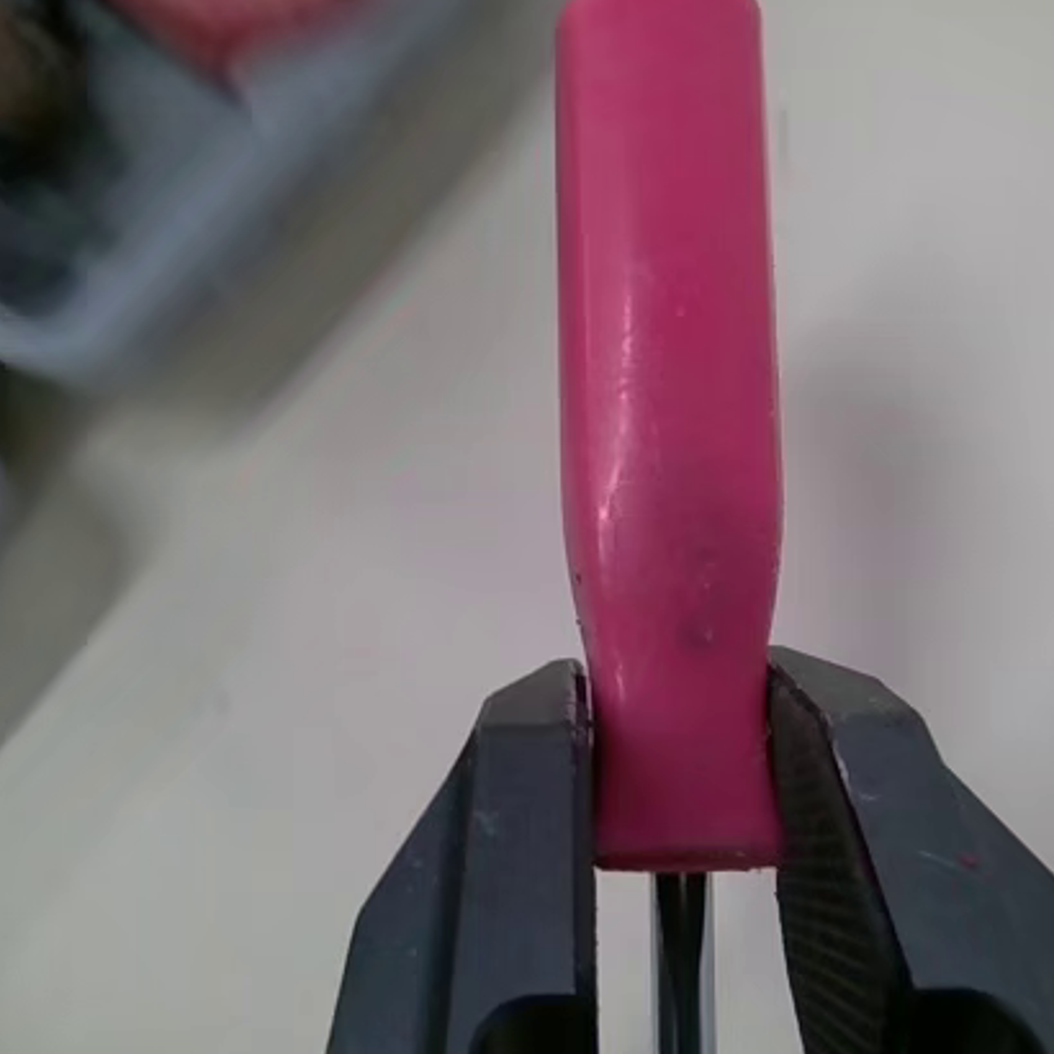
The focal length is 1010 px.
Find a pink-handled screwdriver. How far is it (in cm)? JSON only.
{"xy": [664, 376], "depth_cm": 9.0}
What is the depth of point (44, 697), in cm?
14.7
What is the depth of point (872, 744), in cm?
7.4
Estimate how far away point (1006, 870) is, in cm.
6.4
